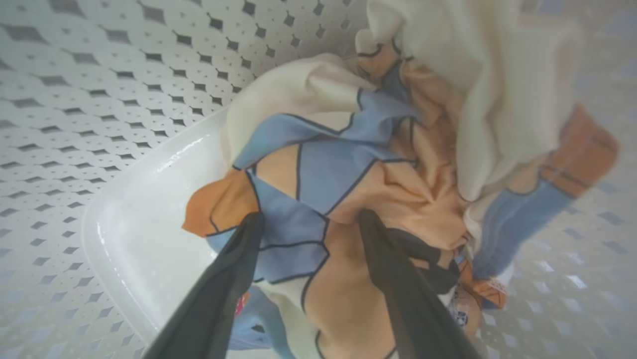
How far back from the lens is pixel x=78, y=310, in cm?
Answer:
13.2 cm.
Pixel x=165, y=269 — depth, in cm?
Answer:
16.6 cm.
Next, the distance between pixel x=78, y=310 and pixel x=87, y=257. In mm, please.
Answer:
31 mm.
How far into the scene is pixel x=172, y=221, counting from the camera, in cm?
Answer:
15.5 cm.
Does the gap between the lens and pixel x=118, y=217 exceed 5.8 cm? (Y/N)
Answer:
Y.
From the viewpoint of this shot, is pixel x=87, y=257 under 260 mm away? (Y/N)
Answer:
Y.
